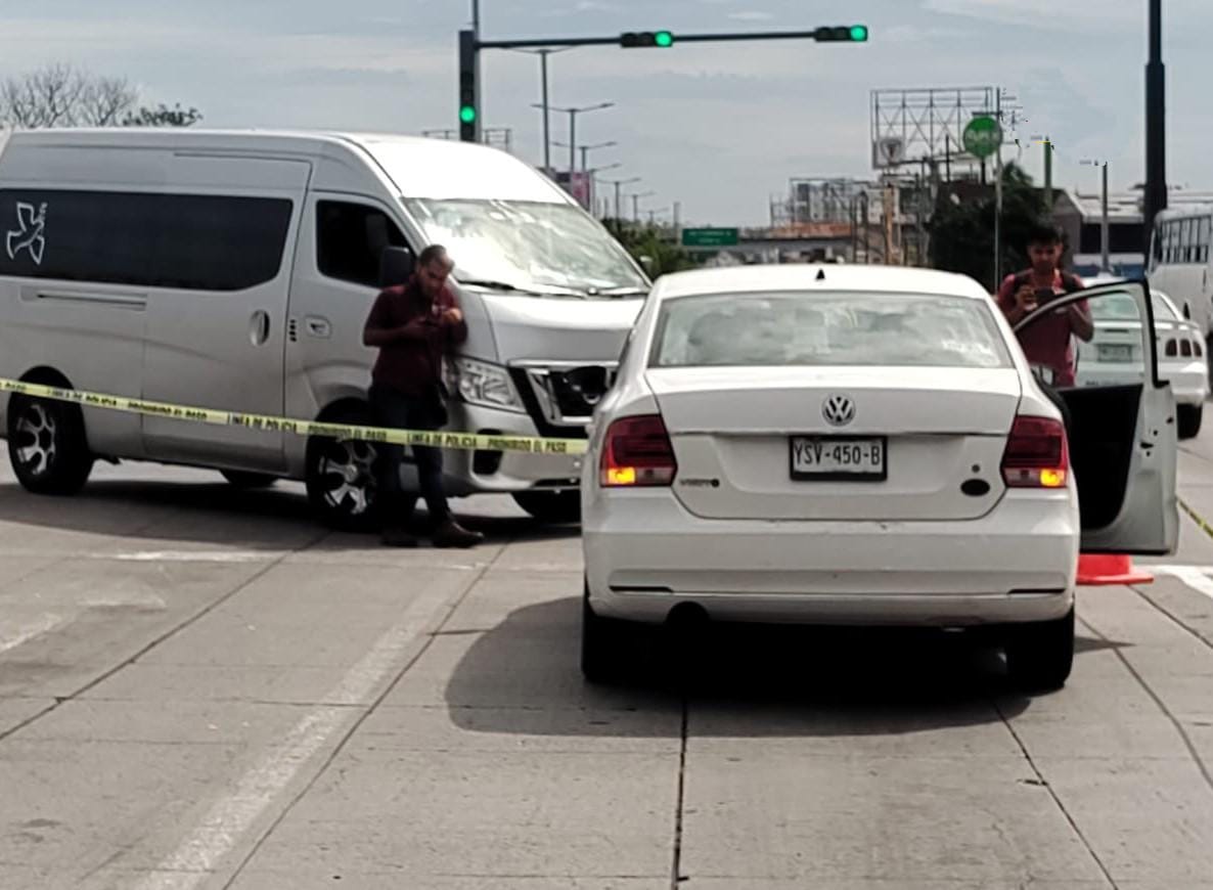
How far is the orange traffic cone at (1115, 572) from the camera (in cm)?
1071.9
